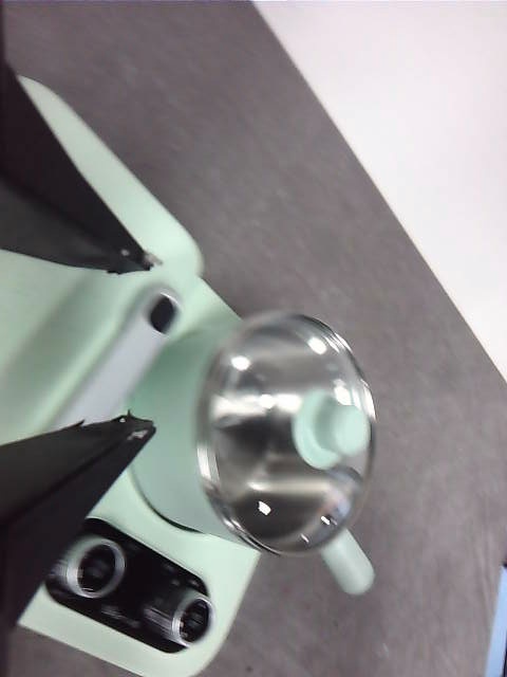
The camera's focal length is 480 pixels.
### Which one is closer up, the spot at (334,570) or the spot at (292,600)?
The spot at (334,570)

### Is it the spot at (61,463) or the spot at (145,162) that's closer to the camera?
The spot at (61,463)

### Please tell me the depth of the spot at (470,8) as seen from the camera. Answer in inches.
Approx. 19.1 inches

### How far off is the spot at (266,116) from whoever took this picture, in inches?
Approx. 22.0 inches

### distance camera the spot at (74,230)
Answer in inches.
Approx. 3.5 inches

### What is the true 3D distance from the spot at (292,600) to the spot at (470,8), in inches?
Approx. 24.7 inches

